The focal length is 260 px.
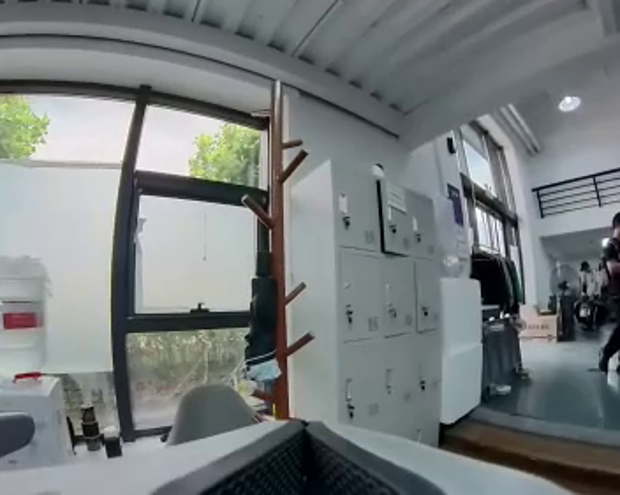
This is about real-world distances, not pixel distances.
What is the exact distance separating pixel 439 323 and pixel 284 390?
4.476 feet

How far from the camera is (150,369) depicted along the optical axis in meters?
1.277

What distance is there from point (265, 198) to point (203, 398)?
1.312m

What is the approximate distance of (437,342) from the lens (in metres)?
1.503

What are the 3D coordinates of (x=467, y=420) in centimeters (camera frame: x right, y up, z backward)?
(118.9, -123.8, -154.0)

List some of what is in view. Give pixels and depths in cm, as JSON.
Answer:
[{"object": "stand", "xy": [275, 199], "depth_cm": 59.5}]

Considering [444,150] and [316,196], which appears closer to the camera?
[316,196]

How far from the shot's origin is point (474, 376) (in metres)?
1.619

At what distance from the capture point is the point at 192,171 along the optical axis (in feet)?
5.412

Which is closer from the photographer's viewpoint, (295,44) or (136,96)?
(136,96)

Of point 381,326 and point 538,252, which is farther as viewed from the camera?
point 538,252

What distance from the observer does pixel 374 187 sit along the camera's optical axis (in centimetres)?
143.4

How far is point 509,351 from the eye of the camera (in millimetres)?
2129

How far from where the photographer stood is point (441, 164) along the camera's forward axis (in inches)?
111.67

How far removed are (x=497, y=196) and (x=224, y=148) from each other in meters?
5.220

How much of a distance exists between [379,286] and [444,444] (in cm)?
127.0

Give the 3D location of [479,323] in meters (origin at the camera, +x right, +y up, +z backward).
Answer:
(1.298, -0.538, -1.764)

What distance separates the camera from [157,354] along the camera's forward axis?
1.317m
